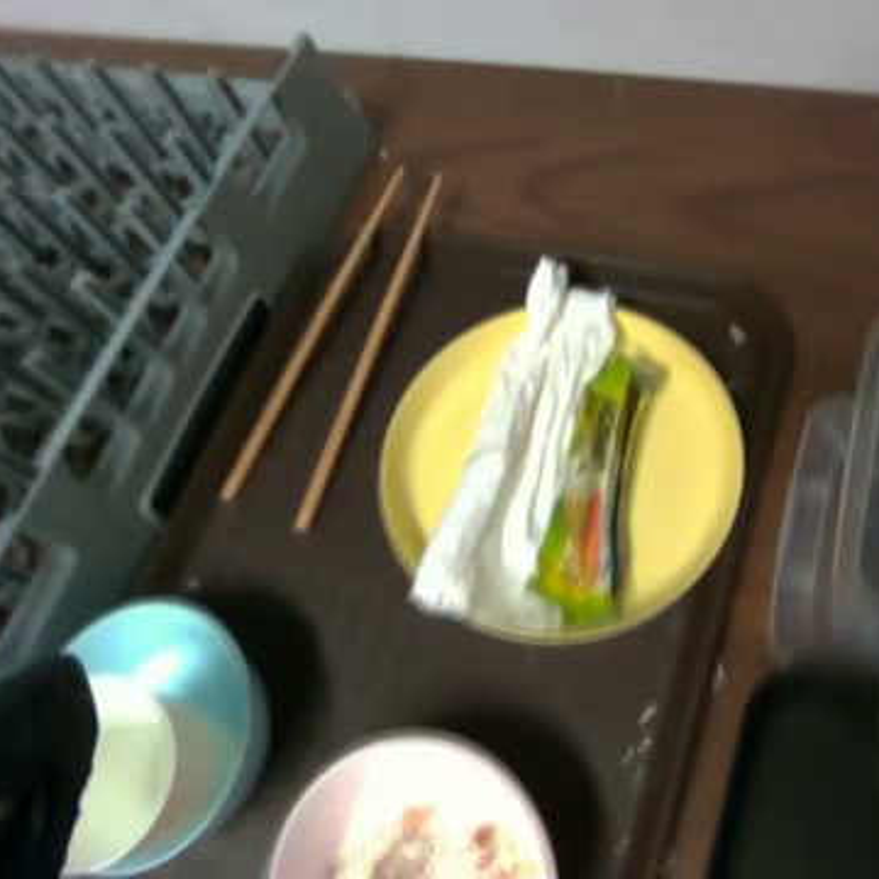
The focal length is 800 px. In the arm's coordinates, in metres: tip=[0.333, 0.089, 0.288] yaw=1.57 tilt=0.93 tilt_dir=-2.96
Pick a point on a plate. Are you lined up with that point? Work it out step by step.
Plate: at (689, 452)
Where the gripper would land if lowered vertically: (635, 815)
Gap right in the picture ≈ 0.042 m
Gap up in the picture ≈ 0.169 m
Picture right, in the arm's axes = (cos(yaw), sin(yaw)) = (cos(1.57), sin(1.57)) = (0.001, 1.000)
Picture up, in the arm's axes = (-sin(yaw), cos(yaw)) = (-1.000, 0.001)
Move = gap right × picture right + gap up × picture up = 0.042 × (0.001, 1.000) + 0.169 × (-1.000, 0.001) = (-0.169, 0.042) m
Target = tip + move = (0.333, 0.089) + (-0.169, 0.042) = (0.164, 0.131) m
Length of the move = √((-0.169)² + 0.042²) = 0.174 m
Lined up (within 0.02 m)? 0.174 ≥ 0.02, so no
